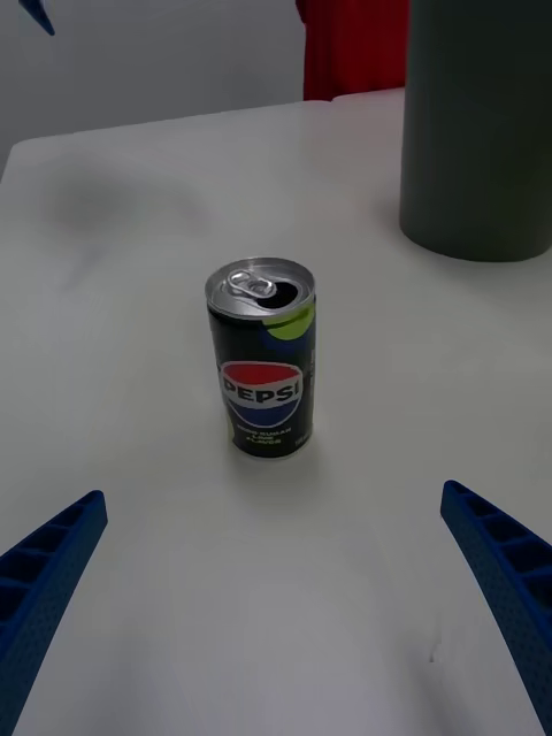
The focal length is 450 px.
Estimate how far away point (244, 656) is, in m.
0.181
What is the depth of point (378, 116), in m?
0.794
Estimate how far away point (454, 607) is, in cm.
19.6
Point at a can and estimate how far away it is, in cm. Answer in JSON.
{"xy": [261, 357], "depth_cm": 20.7}
